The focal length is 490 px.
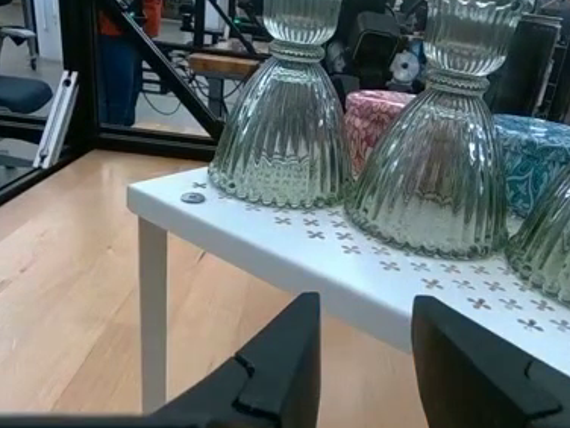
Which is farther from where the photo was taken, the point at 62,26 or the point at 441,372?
the point at 62,26

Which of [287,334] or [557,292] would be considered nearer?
[287,334]

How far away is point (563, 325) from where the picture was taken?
134 millimetres

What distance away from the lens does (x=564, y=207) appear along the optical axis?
0.490 ft

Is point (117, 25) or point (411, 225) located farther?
point (117, 25)

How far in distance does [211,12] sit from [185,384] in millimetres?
2192

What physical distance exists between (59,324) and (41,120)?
19.87 inches

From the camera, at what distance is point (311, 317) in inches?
3.61

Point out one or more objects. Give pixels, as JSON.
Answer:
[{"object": "glass candle stick holders", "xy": [432, 143]}]

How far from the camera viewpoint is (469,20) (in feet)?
0.532

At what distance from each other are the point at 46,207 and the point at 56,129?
180mm

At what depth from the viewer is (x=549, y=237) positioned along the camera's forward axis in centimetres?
15.1

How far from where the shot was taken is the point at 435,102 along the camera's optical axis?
0.174 metres

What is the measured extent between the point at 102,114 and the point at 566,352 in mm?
747

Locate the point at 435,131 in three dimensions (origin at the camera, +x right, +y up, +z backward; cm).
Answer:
(5.3, 2.9, -17.0)

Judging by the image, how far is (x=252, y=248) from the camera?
0.547 ft

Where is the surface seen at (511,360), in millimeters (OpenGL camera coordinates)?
(34, -22, -70)

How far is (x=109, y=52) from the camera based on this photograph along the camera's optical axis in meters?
0.750
